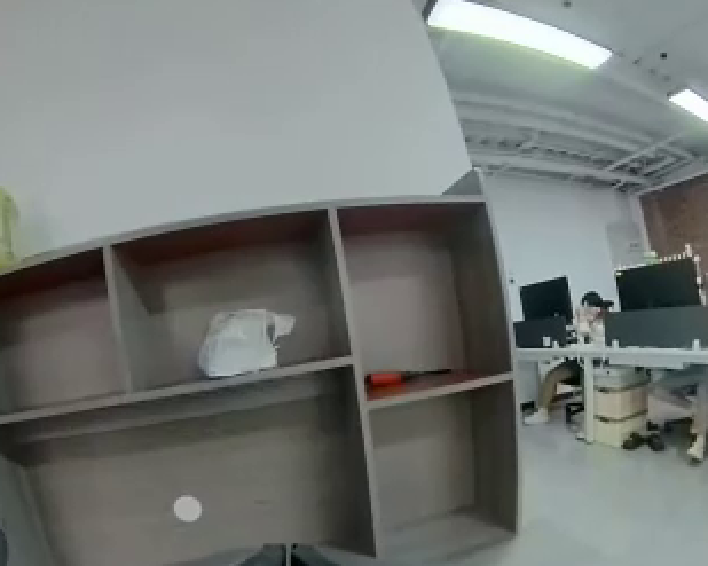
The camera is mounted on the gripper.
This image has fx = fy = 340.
(1) What depth does the camera see the spot at pixel column 411, row 411 at (millimeters)? Number only.
Solution: 598
(2) How long would a straight line from the spot at pixel column 562, row 390 to the spot at pixel column 411, row 411 be (millimeters)? Number only.
Solution: 3595
(3) Which one is closer to the lens, the spot at pixel column 344, row 140 or the spot at pixel column 177, row 168, in this image?
Solution: spot at pixel column 177, row 168
(4) By what amount is the spot at pixel column 571, row 523 deeper than the spot at pixel column 505, row 434 (millimeters)? Number only.
Solution: 939
(5) So is the spot at pixel column 237, row 454 further from the camera than 200 millimeters, would you say? True or false?
Solution: true
(6) What distance separates the spot at pixel column 562, row 390 from the camera (millimeters)? Number only.
Solution: 3375
(7) Taking depth into account, what's the distance between the spot at pixel column 237, row 454 and the spot at pixel column 177, row 168 (millimeters)? Number only.
Solution: 517
